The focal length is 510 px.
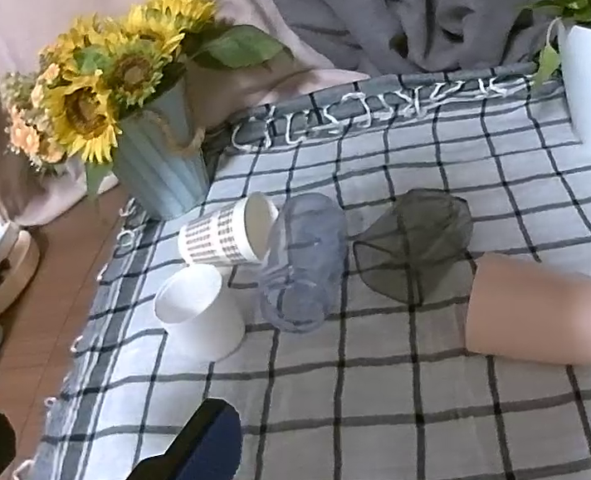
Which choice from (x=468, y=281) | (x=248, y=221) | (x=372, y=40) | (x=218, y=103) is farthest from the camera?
(x=218, y=103)

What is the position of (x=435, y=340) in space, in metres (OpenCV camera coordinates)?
(0.108, 0.078, 0.384)

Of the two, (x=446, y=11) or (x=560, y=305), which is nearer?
(x=560, y=305)

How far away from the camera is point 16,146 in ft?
1.66

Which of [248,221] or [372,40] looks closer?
[248,221]

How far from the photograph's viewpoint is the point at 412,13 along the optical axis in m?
0.59

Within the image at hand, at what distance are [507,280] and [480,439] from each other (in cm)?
11.0

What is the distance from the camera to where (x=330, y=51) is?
0.72 meters

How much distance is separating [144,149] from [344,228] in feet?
0.84

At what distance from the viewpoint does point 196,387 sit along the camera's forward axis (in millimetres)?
431

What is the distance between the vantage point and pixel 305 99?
0.70 m

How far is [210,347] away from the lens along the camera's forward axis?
0.43 m

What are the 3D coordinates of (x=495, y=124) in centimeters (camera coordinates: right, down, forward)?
(24.2, -14.7, 59.1)

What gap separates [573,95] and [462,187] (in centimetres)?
16.2

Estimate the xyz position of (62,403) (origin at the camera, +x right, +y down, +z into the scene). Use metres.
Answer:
(-0.248, 0.159, 0.471)

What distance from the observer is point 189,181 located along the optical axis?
2.116 feet

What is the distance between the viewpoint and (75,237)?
2.418ft

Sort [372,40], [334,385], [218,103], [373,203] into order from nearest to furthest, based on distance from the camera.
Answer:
[334,385] → [373,203] → [372,40] → [218,103]

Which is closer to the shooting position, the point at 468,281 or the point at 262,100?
the point at 468,281

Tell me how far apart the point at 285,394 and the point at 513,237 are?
247 mm

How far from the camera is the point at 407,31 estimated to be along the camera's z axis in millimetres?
616

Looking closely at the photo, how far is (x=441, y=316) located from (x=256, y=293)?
183 mm

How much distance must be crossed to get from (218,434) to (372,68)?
26.99 inches
